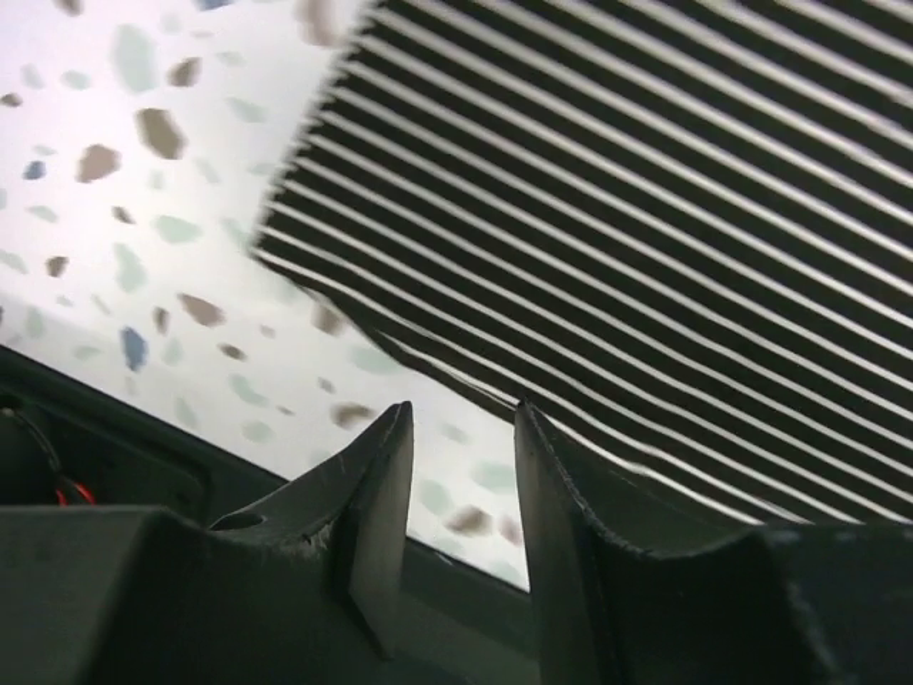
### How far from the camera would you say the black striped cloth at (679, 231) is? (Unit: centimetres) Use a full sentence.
The range from the camera to the black striped cloth at (679, 231) is 20.2 centimetres.

